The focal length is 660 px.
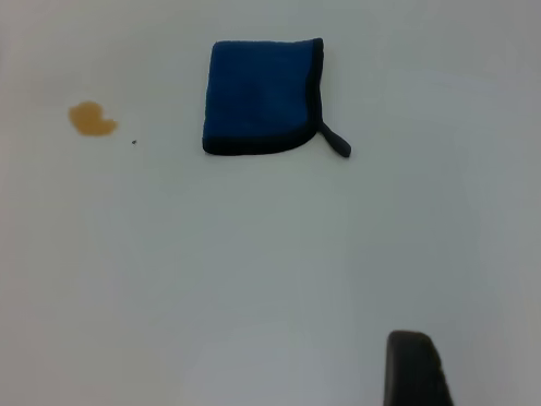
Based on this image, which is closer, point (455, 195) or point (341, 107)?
point (455, 195)

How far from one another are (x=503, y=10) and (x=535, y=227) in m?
0.24

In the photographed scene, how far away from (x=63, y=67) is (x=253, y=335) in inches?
13.39

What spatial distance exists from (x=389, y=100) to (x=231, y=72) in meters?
0.15

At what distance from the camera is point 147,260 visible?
21.25 inches

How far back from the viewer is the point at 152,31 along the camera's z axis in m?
0.68

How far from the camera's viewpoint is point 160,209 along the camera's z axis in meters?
0.56

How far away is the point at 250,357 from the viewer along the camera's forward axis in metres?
0.49

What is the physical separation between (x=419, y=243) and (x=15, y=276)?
325 mm

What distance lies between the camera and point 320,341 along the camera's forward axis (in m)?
0.49

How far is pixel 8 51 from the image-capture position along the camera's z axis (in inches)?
26.59

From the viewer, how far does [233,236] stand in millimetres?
545

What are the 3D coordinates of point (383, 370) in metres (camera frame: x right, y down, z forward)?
(0.081, 0.120, 0.478)

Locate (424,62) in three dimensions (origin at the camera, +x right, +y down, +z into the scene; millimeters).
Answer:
(145, -132, 624)

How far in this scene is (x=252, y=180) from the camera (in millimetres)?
571

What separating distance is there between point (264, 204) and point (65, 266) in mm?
169

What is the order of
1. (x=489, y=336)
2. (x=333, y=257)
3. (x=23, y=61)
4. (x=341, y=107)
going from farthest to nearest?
(x=23, y=61) > (x=341, y=107) > (x=333, y=257) > (x=489, y=336)

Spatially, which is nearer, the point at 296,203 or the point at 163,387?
the point at 163,387

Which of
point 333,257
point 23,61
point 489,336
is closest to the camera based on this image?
point 489,336

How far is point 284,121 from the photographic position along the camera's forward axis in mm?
585

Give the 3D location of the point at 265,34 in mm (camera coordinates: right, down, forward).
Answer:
(-5, -168, 660)

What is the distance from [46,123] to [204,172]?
163 millimetres

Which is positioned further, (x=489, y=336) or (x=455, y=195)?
(x=455, y=195)
